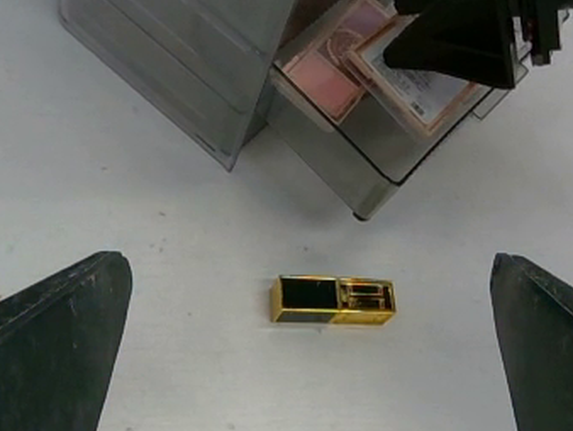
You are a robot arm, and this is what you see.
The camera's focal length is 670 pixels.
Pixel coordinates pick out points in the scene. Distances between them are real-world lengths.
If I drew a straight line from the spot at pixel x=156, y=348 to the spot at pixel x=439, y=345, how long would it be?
7.1 in
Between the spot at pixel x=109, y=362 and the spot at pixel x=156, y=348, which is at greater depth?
The spot at pixel x=156, y=348
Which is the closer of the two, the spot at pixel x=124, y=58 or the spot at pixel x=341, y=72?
The spot at pixel x=341, y=72
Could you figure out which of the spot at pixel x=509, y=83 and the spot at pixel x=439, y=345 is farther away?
The spot at pixel x=439, y=345
